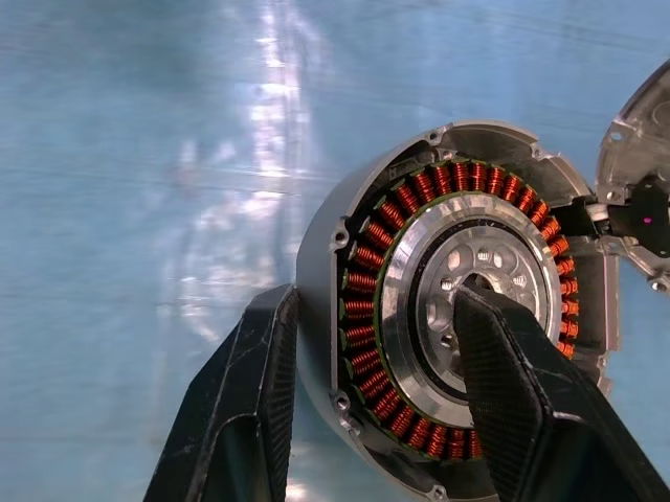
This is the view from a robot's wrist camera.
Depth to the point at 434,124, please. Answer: 148 mm.
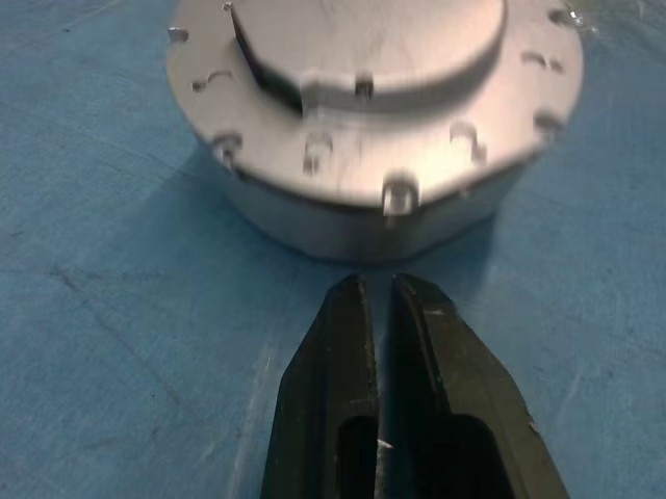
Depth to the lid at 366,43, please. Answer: 79 mm.
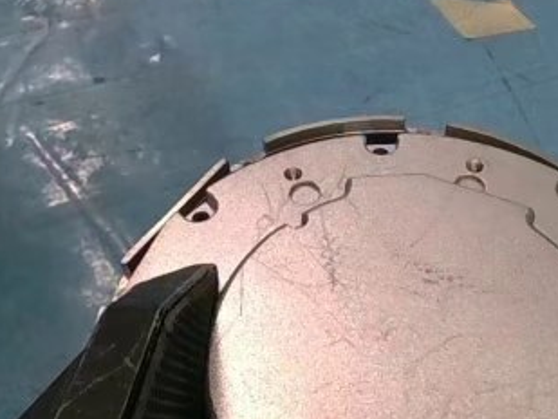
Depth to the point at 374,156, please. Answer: 124 mm.
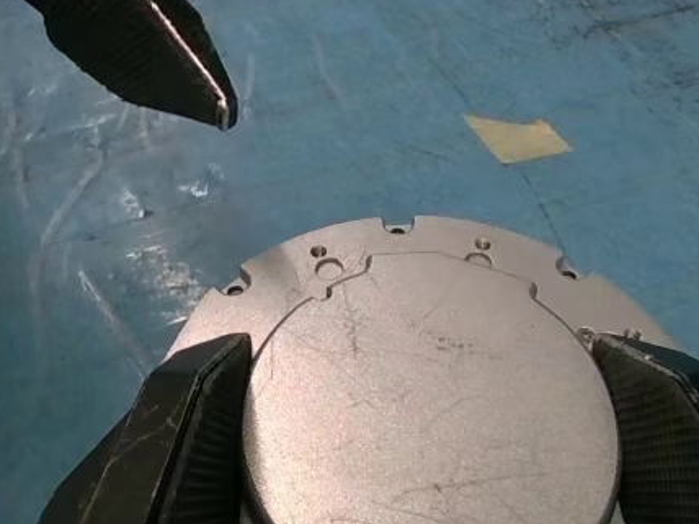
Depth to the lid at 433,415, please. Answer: 91 mm.
